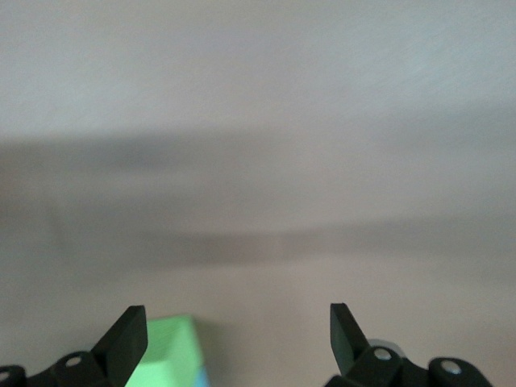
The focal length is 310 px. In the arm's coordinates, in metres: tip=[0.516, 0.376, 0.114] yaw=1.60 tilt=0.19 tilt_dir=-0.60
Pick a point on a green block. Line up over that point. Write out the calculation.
Green block: at (171, 363)
Spot straight below the gripper: (260, 227)
Gap right in the picture: about -0.069 m
Gap up in the picture: about -0.099 m
Picture right, in the arm's axes = (cos(yaw), sin(yaw)) = (cos(1.60), sin(1.60)) = (-0.029, 1.000)
Picture up, in the arm's axes = (-sin(yaw), cos(yaw)) = (-1.000, -0.029)
Move = gap right * picture right + gap up * picture up = -0.069 * (-0.029, 1.000) + (-0.099) * (-1.000, -0.029) = (0.101, -0.066) m
Target = tip + move = (0.516, 0.376) + (0.101, -0.066) = (0.617, 0.310) m
Distance to move = sqrt(0.101^2 + (-0.066)^2) = 0.121 m
Lined up before moving (within 0.02 m)? 0.121 >= 0.02, so no
